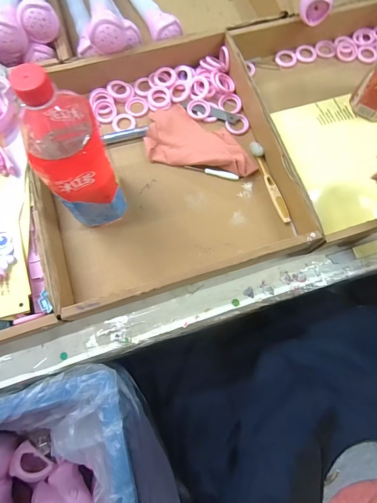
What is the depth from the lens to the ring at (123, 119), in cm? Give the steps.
Edges: (111, 122), (136, 122)
Real span parallel to the image plane: about 4.0 cm
Span in the image = 136 - 111 = 25 px
Focal length: about 300 px
Depth = focal length * real span / span in the image = 300 * 4.0 / 25 = 48.0 cm
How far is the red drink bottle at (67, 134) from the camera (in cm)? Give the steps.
Edges: (31, 63), (93, 227)
Real span parallel to the image plane: about 20.0 cm
Span in the image = sqrt((93 - 31)^2 + (227 - 63)^2) = 175 px
Depth = focal length * real span / span in the image = 300 * 20.0 / 175 = 34.3 cm
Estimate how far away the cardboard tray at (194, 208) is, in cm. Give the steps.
Edges: (38, 241), (292, 165)
Real span parallel to the image plane: about 39.0 cm
Span in the image = sqrt((292 - 38)^2 + (241 - 165)^2) = 265 px
Depth = focal length * real span / span in the image = 300 * 39.0 / 265 = 44.2 cm
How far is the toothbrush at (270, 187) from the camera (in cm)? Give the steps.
Edges: (253, 141), (288, 224)
Real span parallel to the image plane: about 13.8 cm
Span in the image = sqrt((288 - 253)^2 + (224 - 141)^2) = 90 px
Depth = focal length * real span / span in the image = 300 * 13.8 / 90 = 46.0 cm
